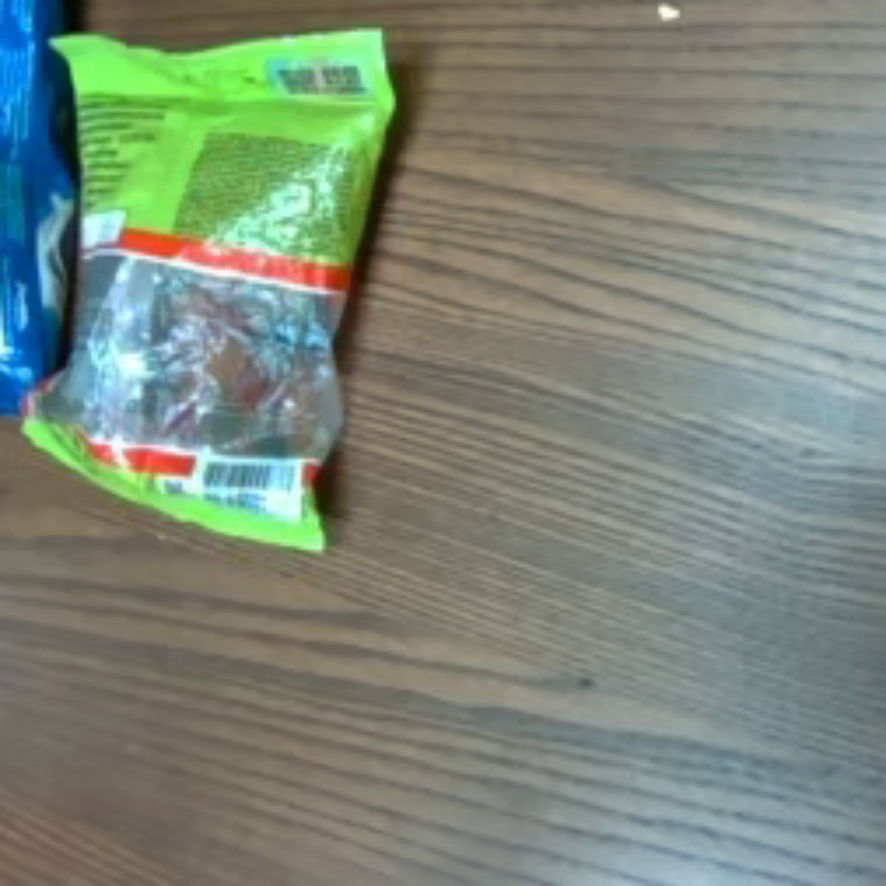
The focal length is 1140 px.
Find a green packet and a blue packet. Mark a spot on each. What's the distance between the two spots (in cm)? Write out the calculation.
Green packet: pixel (232, 134), depth ≈ 39.3 cm
Blue packet: pixel (1, 131), depth ≈ 42.5 cm
Gap in the image plane ≈ 9.5 cm
Depth gap = 42.5 - 39.3 = 3.2 cm
Distance = sqrt(gap in the image plane^2 + depth gap^2) = sqrt(9.5^2 + 3.2^2) = 10.0 cm
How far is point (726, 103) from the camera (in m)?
0.356
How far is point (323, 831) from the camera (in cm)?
40.3
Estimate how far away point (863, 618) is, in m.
0.334
